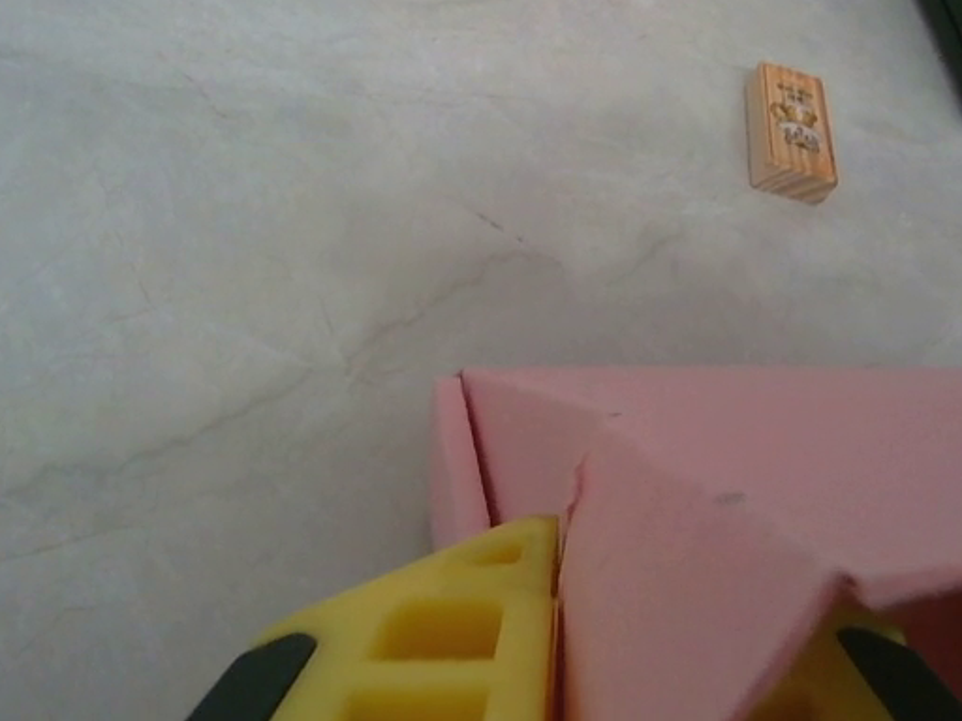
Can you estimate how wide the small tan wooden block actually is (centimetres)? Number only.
3.1
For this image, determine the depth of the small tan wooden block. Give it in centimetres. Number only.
27.6
